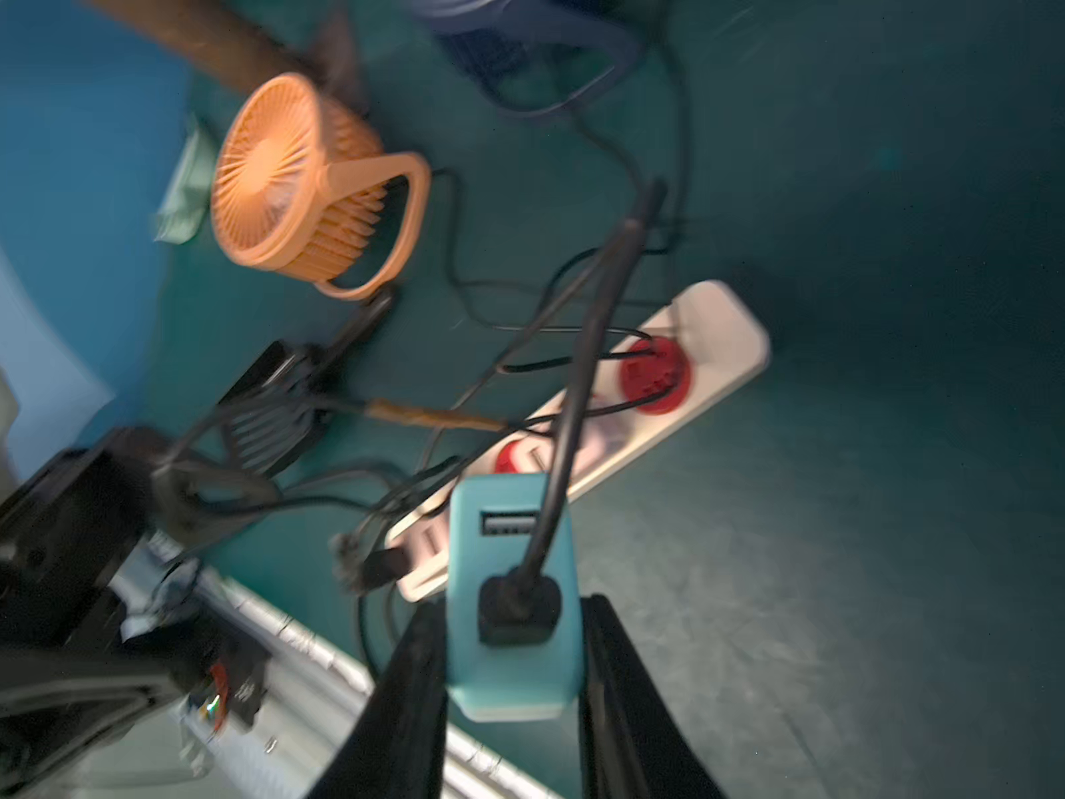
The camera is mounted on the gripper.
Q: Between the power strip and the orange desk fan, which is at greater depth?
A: orange desk fan
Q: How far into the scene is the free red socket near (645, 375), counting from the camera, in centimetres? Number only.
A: 22.6
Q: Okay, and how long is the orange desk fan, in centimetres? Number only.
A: 17.7
